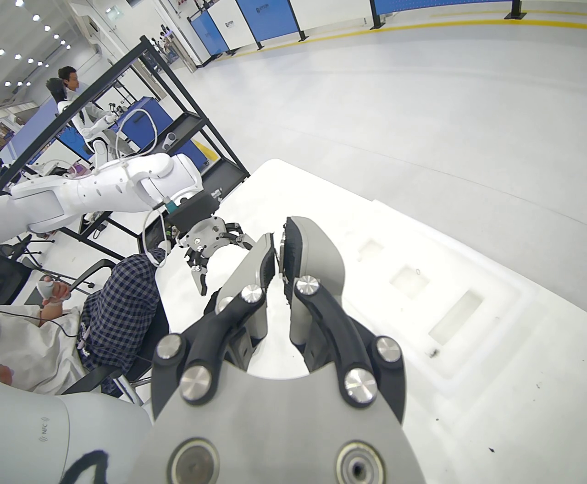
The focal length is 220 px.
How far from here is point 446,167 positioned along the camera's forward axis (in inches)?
45.37

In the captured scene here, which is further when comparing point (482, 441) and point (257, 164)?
point (257, 164)

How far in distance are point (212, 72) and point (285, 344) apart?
5.913 metres

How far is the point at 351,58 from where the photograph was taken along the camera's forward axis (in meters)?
2.306

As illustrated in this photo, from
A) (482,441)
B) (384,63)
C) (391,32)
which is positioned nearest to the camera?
(482,441)

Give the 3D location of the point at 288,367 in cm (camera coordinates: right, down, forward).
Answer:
(0.4, 26.3, 41.6)

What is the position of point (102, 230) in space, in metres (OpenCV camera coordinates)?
(-2.419, -0.017, 2.800)

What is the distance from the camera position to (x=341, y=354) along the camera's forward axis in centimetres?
6.4

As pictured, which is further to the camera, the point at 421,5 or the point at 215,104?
the point at 215,104

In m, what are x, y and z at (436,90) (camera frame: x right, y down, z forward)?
(1.091, -1.030, 1.487)

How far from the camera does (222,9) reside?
3804 millimetres

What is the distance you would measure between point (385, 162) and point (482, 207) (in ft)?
1.908

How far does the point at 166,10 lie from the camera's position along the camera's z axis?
4.260 m

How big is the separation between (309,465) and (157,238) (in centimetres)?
124.3

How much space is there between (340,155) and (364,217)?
1218 mm

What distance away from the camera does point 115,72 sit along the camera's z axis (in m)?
0.702

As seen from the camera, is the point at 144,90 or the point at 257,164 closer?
the point at 257,164

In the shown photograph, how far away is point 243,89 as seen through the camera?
3239 mm

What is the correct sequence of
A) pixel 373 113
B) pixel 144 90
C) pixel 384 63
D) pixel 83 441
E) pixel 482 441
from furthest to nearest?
pixel 144 90 > pixel 384 63 > pixel 373 113 > pixel 83 441 > pixel 482 441

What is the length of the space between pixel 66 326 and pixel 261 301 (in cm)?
107.1

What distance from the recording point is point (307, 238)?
10.8 centimetres

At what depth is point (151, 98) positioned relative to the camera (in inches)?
67.77

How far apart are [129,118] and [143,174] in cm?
182.2
